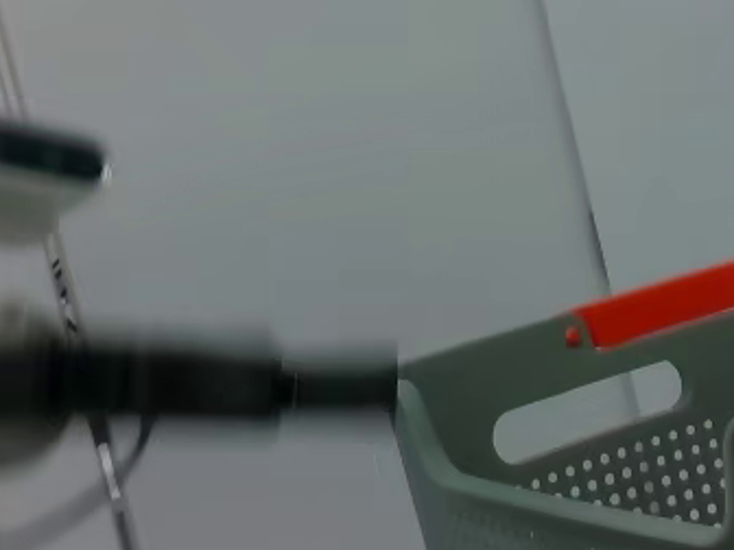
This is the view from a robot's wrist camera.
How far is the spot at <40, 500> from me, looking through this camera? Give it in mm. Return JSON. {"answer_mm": 800}
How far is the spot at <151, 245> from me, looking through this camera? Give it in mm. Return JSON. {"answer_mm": 816}
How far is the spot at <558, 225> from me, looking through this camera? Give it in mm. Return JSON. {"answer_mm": 900}
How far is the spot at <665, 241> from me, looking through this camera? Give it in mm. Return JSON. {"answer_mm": 840}
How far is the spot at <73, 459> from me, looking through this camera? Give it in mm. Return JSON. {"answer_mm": 805}
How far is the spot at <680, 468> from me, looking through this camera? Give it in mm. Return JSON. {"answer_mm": 667}
